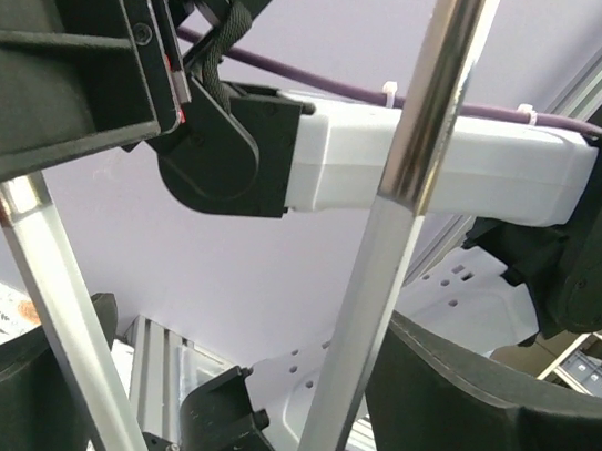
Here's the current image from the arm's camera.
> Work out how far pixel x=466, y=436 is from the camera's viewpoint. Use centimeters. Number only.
7.9
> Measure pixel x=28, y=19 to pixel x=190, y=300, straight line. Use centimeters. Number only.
57.6
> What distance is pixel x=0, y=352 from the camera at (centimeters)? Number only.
8.9
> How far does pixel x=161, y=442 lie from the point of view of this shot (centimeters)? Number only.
44.8
